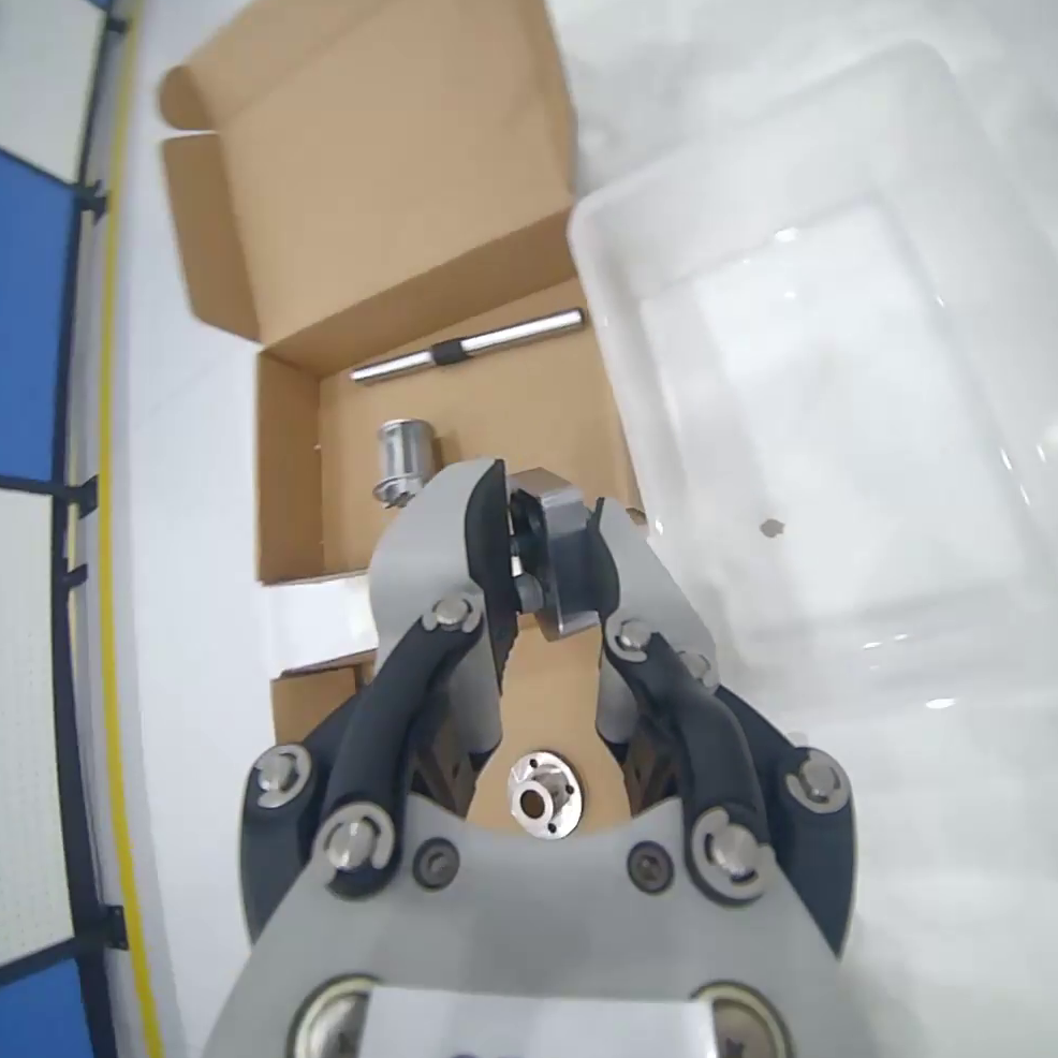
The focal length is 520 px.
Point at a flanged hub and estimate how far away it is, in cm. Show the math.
Pixel: (542, 792)
Endpoints: (509, 795), (583, 795)
Apparent span = 583 - 509 = 74 px
True span ≈ 5.0 cm
Depth = focal length * true span / apparent span = 520 * 5.0 / 74 = 35.1 cm
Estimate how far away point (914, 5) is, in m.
0.299
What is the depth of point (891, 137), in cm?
27.8
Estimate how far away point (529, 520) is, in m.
0.135
